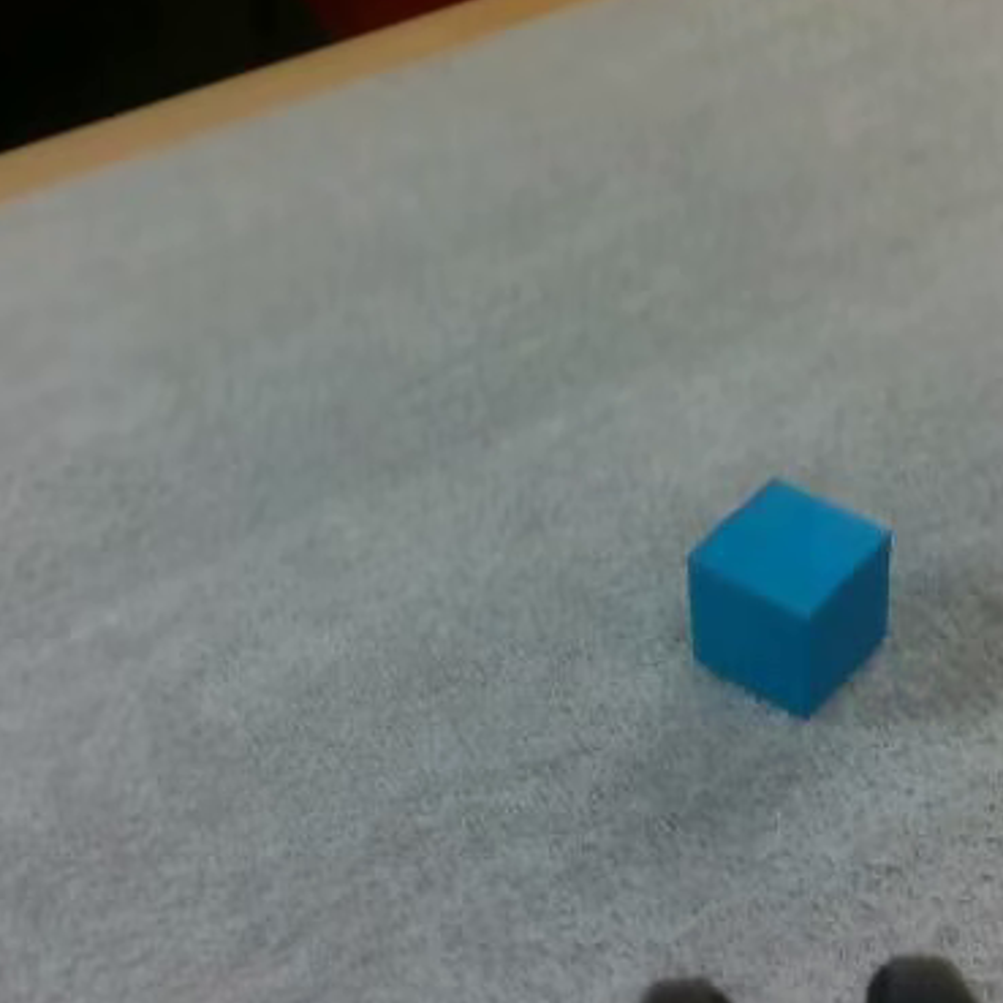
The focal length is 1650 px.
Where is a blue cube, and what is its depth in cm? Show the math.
Position in the image: (789, 591)
Opposite edges: (744, 690), (828, 504)
Size in pixels = √((828 - 744)² + (690 - 504)²) = 204 px
Real size ≈ 5.0 cm
Distance from the camera = focal length · real size / size in pixels = 1650 · 5.0 / 204 = 40.4 cm
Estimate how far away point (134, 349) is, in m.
0.513
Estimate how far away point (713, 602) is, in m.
0.395
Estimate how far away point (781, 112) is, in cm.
58.0
